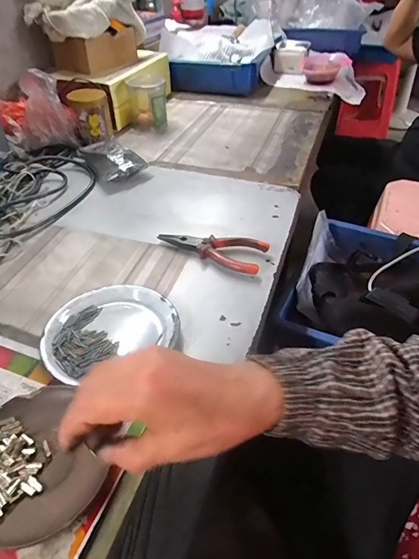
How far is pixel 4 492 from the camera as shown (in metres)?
0.27

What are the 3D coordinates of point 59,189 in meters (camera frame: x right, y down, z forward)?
(-0.250, -0.150, 0.613)

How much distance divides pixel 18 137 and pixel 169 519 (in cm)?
71.1

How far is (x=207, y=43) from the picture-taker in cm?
109.7

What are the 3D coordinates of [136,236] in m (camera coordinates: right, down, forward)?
(-0.107, -0.064, 0.544)

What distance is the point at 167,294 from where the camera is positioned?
429 mm

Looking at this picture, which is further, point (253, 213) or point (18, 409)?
point (253, 213)

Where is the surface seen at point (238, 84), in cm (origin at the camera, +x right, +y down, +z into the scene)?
(8.2, -54.2, 102.3)

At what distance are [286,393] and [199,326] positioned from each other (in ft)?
0.57

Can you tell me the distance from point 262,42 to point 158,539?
1299 mm

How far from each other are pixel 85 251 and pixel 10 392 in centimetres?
21.3

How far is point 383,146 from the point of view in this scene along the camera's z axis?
1266 mm

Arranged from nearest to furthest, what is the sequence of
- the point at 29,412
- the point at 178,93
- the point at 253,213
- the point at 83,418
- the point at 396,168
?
the point at 83,418 < the point at 29,412 < the point at 253,213 < the point at 178,93 < the point at 396,168

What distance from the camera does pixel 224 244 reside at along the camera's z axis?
0.49m

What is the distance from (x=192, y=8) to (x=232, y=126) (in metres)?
0.92

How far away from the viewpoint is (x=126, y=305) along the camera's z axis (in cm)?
41.3

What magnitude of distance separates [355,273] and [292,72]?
804 mm

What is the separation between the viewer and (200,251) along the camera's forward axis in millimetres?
473

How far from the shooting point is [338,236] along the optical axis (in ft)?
2.31

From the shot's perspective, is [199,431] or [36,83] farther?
[36,83]

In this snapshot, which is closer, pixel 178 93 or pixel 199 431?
pixel 199 431

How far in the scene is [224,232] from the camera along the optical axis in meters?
0.53

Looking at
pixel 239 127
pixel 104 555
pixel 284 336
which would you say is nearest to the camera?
pixel 104 555
